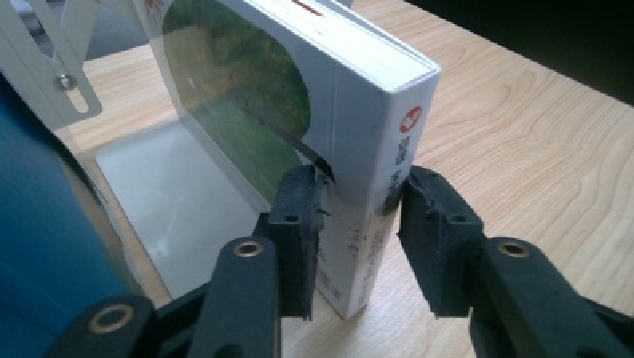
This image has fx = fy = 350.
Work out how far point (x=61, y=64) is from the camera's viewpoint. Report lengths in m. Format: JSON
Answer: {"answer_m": 0.191}
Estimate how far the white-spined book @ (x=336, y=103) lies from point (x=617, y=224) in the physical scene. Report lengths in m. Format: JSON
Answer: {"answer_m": 0.231}
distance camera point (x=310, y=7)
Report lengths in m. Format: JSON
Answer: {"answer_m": 0.087}
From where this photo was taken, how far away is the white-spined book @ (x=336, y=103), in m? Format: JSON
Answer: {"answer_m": 0.078}
